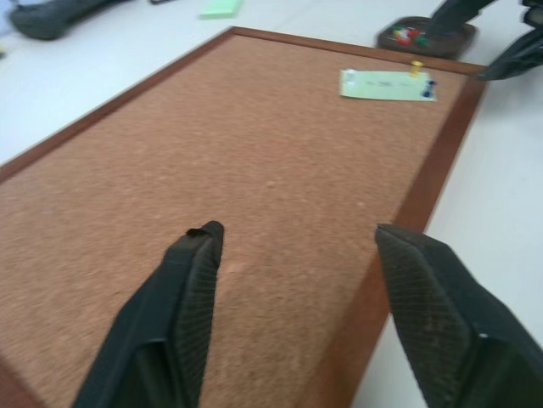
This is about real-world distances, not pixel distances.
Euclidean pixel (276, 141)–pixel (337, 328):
14.5 cm.
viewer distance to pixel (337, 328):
15.1 cm.
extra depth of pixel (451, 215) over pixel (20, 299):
2.9 cm.
